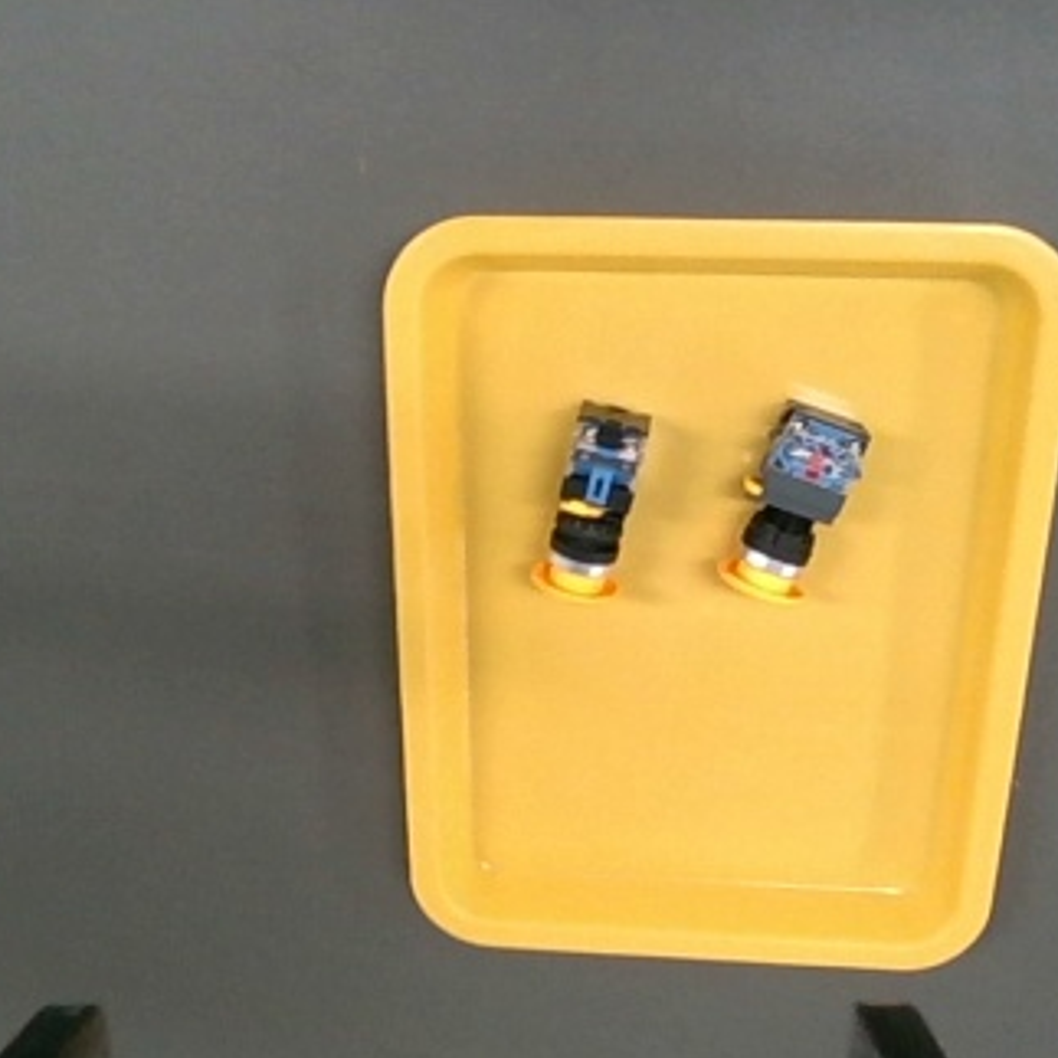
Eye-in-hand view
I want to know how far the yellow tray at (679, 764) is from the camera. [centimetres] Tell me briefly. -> The range from the camera to the yellow tray at (679, 764) is 58.9 centimetres.
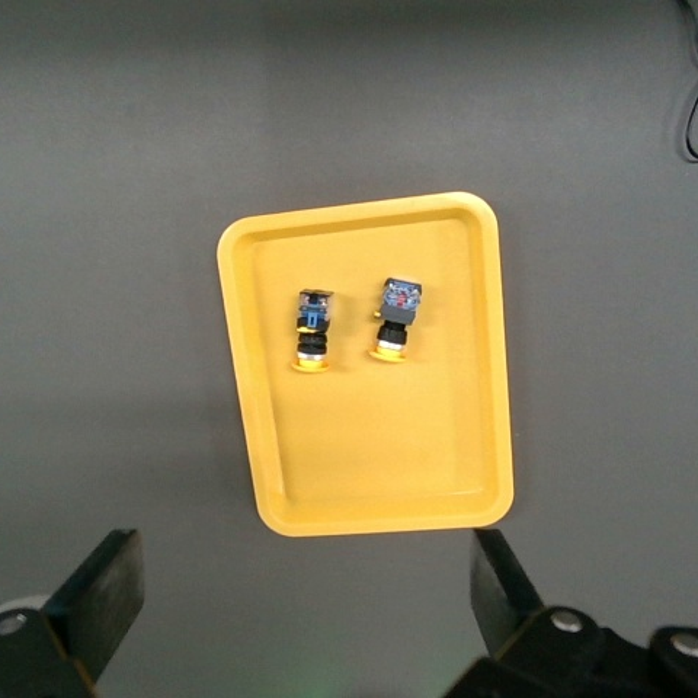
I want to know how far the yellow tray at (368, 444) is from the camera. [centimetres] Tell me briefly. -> The range from the camera to the yellow tray at (368, 444) is 59.7 centimetres.
